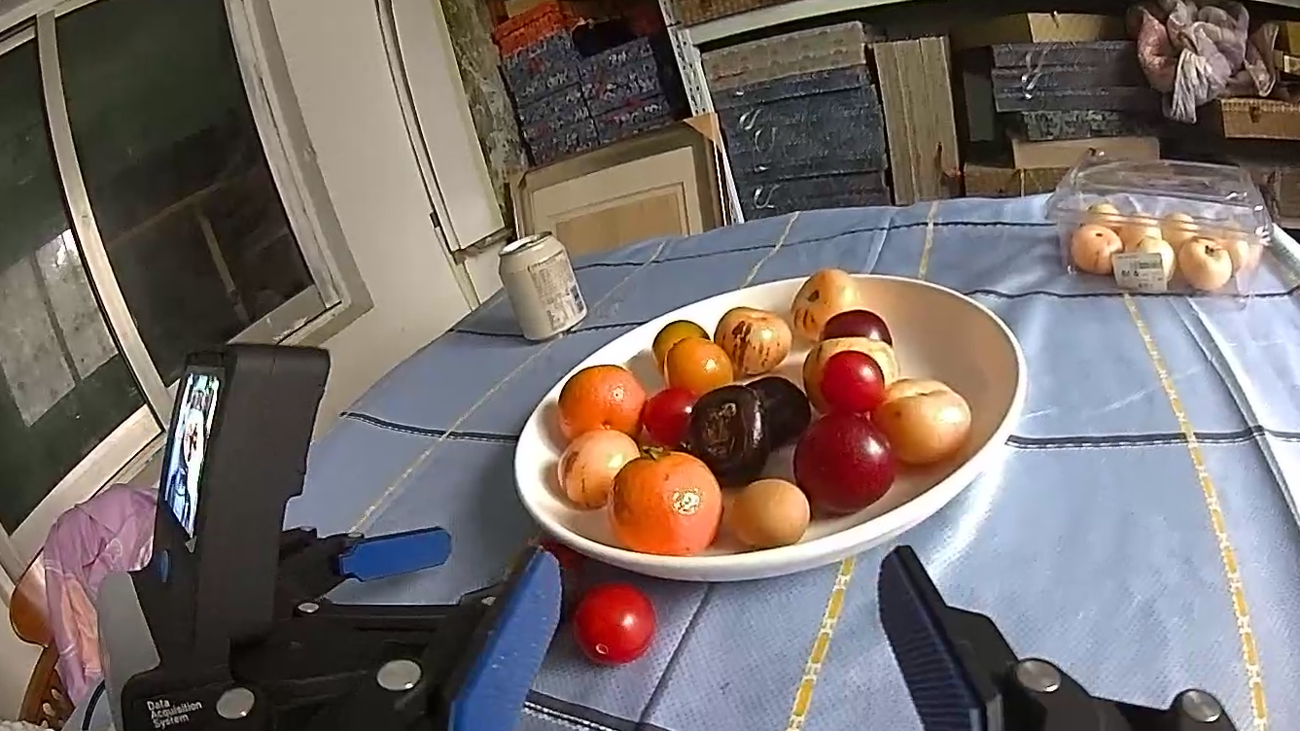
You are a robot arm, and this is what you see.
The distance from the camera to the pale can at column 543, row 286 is 51 cm.
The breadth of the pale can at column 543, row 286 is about 7 cm.
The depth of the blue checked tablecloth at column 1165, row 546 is 18 cm.
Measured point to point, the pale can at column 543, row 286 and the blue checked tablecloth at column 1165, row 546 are 49 cm apart.
